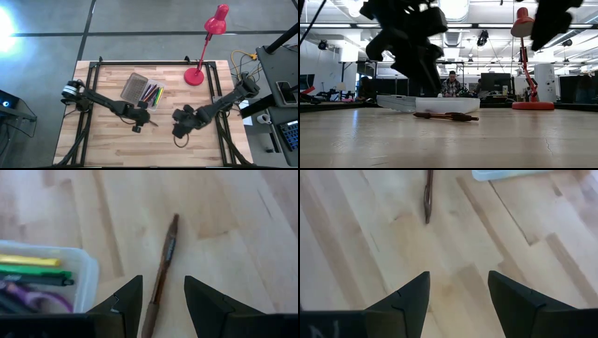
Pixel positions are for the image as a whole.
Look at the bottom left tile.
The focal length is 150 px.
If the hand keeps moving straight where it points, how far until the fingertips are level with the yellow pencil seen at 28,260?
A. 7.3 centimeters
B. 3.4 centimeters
A
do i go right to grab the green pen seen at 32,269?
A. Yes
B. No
B
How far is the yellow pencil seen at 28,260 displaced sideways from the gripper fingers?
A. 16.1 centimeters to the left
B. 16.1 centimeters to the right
A
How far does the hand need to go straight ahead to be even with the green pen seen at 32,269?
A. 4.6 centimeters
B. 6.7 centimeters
B
